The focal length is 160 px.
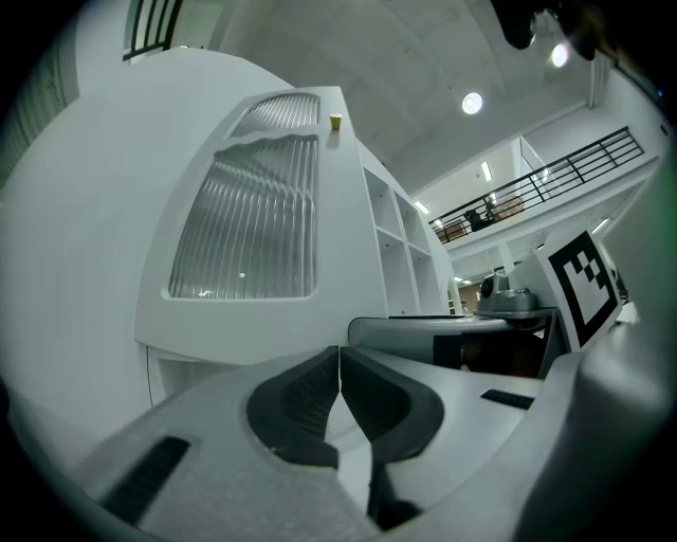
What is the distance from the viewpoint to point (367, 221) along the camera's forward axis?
159mm

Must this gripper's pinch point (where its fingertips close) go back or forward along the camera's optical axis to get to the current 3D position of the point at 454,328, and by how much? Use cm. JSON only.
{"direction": "back", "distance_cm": 4.1}

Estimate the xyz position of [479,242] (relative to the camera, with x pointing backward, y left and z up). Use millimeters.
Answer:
(-2935, -3208, 605)

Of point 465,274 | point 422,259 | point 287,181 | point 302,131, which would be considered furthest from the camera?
point 465,274

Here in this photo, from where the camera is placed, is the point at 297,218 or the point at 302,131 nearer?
the point at 297,218

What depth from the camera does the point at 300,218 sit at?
159 millimetres

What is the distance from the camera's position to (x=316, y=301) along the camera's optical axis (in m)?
0.134

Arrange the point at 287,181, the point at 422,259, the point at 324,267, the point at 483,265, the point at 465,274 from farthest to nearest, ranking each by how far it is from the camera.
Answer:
the point at 465,274
the point at 483,265
the point at 422,259
the point at 287,181
the point at 324,267

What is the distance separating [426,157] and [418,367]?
5.313m

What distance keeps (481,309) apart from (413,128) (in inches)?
213.27

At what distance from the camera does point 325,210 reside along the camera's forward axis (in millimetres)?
158

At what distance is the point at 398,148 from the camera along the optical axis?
148.70 inches

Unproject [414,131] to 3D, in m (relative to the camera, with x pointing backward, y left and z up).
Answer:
(-3.373, -2.076, 3.825)

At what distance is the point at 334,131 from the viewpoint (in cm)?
20.5

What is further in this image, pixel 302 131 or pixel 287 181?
pixel 302 131

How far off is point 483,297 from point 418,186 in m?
4.852

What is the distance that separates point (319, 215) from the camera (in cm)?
15.7

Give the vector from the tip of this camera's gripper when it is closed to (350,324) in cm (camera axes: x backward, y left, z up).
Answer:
(-2.0, -0.2, 0.7)

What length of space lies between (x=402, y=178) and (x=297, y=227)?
495.3 cm

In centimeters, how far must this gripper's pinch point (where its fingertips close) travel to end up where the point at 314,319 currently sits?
3.7

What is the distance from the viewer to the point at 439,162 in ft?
11.439

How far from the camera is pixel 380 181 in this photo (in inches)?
27.10

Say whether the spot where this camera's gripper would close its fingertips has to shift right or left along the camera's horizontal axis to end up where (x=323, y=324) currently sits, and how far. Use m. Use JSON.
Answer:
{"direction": "left", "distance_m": 0.021}

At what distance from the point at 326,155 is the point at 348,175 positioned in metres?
0.048

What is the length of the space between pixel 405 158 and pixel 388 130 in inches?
35.85

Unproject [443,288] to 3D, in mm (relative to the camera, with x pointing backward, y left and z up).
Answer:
(-1424, -1043, -191)

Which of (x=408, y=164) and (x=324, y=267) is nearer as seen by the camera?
(x=324, y=267)
